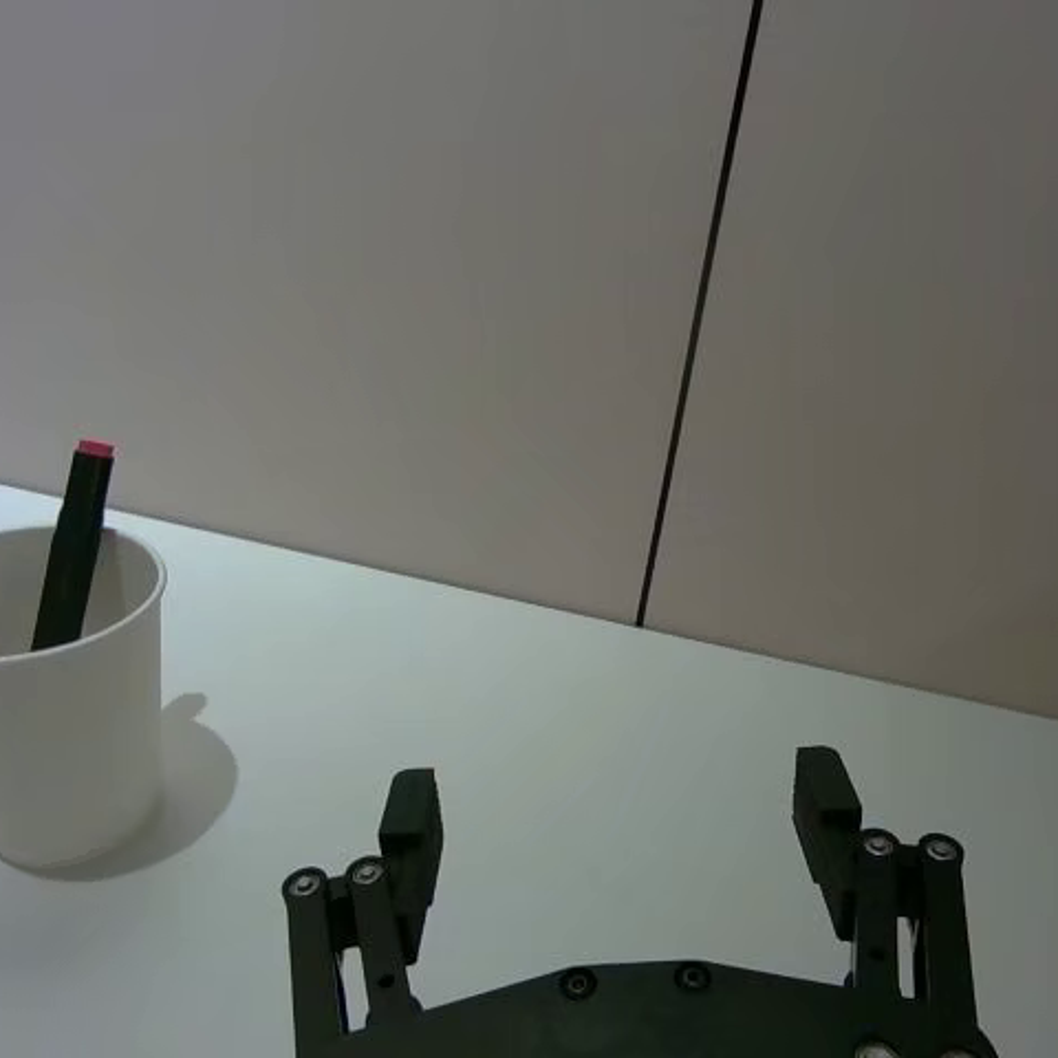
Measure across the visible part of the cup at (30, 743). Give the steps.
Real span ≈ 13.1 cm
Endpoints: (30, 530), (30, 865)
Span in pixels = 865 - 530 = 335 px
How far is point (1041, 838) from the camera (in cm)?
43.2
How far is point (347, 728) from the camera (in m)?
0.432
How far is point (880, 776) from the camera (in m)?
0.453
